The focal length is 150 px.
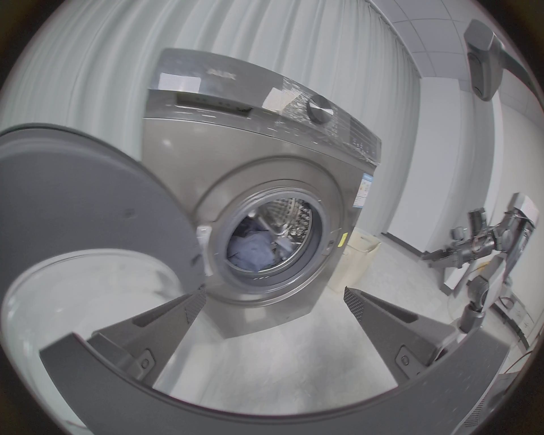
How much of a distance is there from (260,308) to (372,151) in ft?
2.031

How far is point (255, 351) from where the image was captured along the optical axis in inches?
18.15

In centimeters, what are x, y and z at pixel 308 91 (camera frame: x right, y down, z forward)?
(7.2, -24.6, 22.9)

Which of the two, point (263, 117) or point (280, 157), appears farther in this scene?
point (280, 157)

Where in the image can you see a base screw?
[403, 359]

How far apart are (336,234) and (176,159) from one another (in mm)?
469

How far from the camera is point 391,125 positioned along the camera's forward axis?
3.592 feet

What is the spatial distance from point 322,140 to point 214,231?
292mm

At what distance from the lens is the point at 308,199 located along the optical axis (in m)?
0.343

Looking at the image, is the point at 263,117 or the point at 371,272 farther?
the point at 371,272

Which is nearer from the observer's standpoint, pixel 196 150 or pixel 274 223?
pixel 196 150

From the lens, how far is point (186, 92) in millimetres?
152

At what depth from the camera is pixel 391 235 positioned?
1.957 metres

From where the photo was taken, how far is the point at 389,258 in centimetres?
142.3

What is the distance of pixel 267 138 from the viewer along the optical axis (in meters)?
0.239

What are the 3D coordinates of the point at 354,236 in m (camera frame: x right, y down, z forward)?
(0.660, 0.151, 1.070)

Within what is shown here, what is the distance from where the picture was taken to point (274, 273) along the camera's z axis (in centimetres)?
48.4

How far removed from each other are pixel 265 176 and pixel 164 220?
195 millimetres
